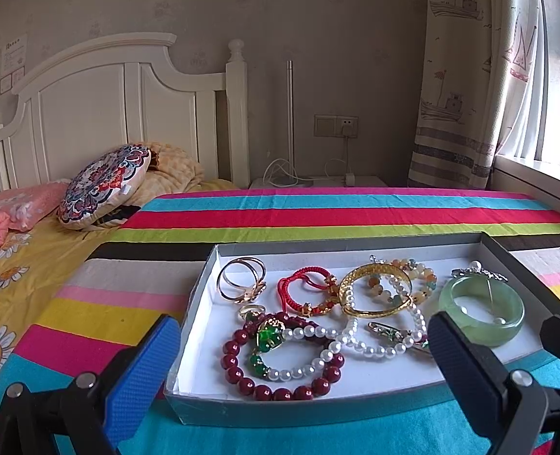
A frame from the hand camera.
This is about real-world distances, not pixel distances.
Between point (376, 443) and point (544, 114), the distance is 968mm.
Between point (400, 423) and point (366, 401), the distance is 36mm.
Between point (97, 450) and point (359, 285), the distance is 247mm.
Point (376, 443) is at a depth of 126mm.
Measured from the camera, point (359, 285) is 262mm away.
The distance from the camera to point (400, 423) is 135mm.
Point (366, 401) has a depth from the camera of 129mm.
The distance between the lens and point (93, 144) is 1125mm.
